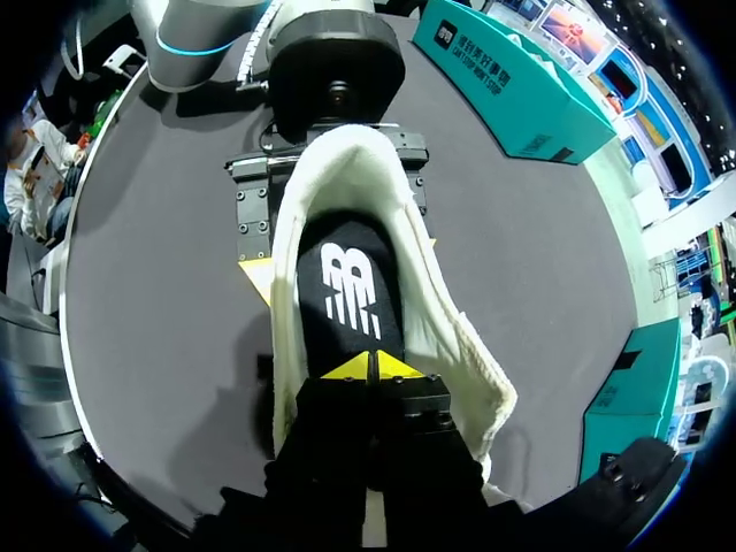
Which is the more faraway one, the black insole near (344, 282) or pixel (554, 138)? Reply in plain English.
=> Checking the black insole near (344, 282) against pixel (554, 138), the farther from the camera turns out to be pixel (554, 138).
For this photo, is pixel (477, 299) or pixel (171, 297) closer to the camera? Reply in plain English.
=> Pixel (477, 299) and pixel (171, 297) differ in depth, and the closer of them is pixel (171, 297).
If I drew a straight line from pixel (554, 138) to the black insole near (344, 282), how long would it be? No need to be exact. Reply in plain English.
=> The segment joining pixel (554, 138) and the black insole near (344, 282) has a length of 0.37 m.
Which lies at a shorter distance from the camera: pixel (545, 257) or pixel (197, 349)? Reply in plain English.
=> Pixel (545, 257) and pixel (197, 349) differ in depth, and the closer of them is pixel (197, 349).
